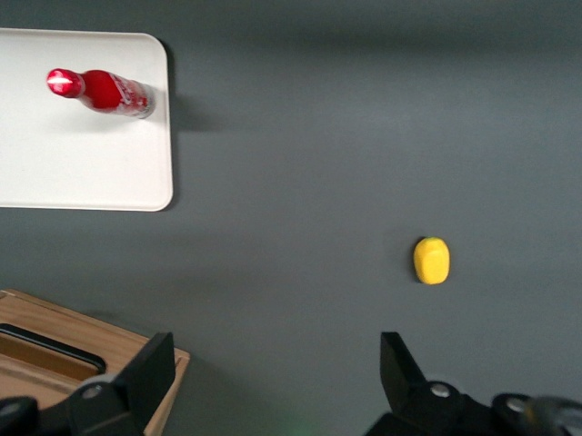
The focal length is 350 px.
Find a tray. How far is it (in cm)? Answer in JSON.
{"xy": [69, 156], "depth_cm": 55.2}
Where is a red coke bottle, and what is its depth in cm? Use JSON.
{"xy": [104, 91], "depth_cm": 41.0}
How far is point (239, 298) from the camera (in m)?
0.604
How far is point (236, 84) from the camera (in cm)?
53.1
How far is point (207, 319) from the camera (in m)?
0.612
